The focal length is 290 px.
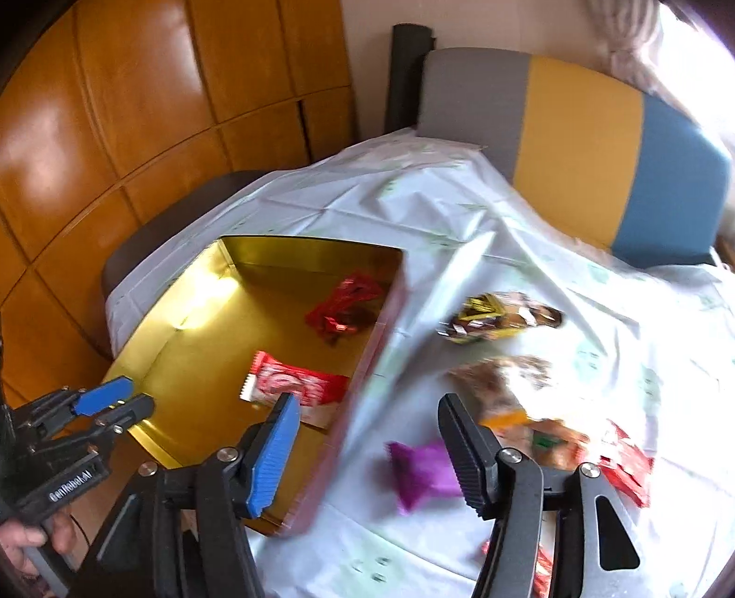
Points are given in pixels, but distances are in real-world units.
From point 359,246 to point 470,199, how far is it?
0.281 meters

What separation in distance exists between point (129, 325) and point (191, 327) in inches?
6.49

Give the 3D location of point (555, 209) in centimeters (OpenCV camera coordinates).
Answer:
(58.0, -29.1, 72.3)

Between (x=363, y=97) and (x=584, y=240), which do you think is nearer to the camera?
(x=584, y=240)

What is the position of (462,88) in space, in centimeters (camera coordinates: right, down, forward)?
(30.6, -69.6, 71.6)

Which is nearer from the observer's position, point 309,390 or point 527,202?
point 309,390

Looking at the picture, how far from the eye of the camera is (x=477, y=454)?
6.8 centimetres

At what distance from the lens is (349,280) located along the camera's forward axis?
0.957 feet

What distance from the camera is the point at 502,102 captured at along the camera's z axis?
66.2 centimetres

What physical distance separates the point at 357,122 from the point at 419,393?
1.484 metres

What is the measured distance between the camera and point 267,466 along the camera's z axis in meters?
0.068

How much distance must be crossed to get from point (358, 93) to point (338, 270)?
1345 millimetres

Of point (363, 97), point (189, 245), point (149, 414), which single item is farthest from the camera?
point (363, 97)

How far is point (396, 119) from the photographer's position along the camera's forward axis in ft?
3.222

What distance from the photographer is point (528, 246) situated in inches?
13.91

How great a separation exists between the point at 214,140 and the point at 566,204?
3.833ft

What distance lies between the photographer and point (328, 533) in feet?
0.507

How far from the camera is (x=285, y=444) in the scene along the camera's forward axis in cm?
8.7

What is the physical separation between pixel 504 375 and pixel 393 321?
111mm

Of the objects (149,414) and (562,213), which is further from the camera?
(562,213)

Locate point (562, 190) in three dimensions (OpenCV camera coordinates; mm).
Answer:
(587, -343, 680)

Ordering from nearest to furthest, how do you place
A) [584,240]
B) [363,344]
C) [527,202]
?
[363,344] → [584,240] → [527,202]

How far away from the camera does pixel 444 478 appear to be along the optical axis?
0.155m
